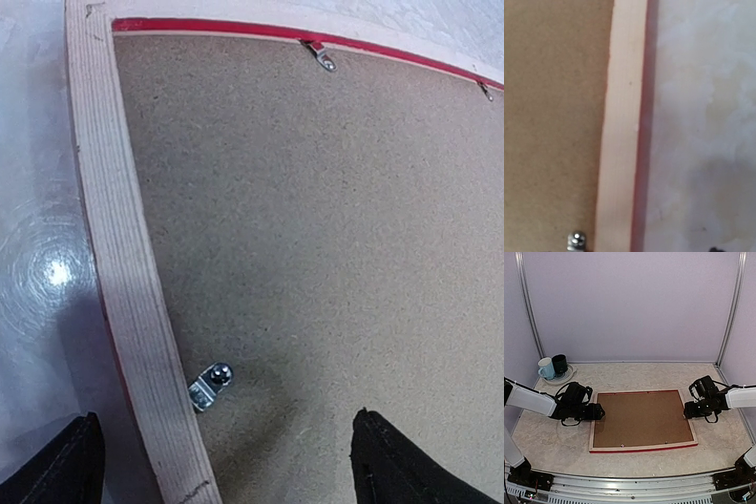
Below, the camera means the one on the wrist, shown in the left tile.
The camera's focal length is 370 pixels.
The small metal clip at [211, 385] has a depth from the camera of 10.0 cm.
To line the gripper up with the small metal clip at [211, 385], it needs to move 0.4 cm left.
